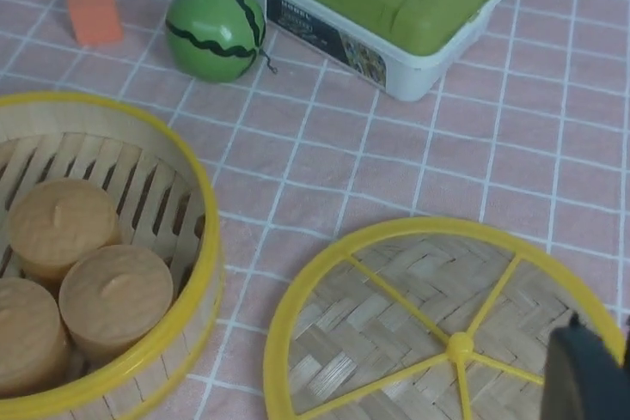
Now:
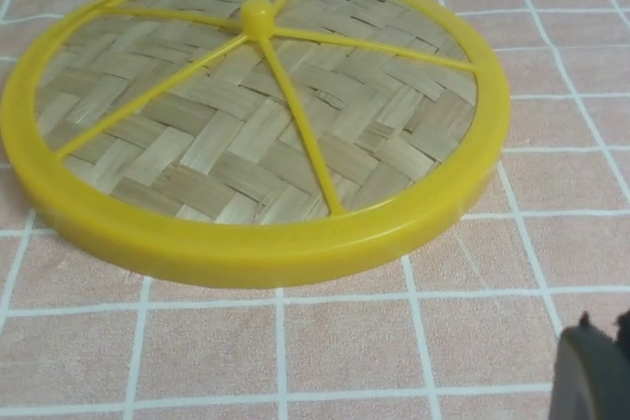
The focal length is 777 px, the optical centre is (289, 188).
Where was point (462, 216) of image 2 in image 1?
out of view
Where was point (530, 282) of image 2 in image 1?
out of view
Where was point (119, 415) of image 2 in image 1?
out of view
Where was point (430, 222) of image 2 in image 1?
out of view
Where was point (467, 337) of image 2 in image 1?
out of view
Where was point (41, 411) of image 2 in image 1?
out of view
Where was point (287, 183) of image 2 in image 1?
out of view
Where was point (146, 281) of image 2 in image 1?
out of view
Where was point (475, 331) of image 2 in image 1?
out of view
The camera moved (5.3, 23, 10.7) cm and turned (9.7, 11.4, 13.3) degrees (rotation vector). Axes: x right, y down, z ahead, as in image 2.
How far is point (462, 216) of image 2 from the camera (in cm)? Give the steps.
Match in image 1: out of view, so can't triangulate
Depth by eye ≈ 31.7 cm
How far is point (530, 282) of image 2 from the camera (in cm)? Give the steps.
Match in image 1: out of view, so can't triangulate
Depth by eye ≈ 29.2 cm
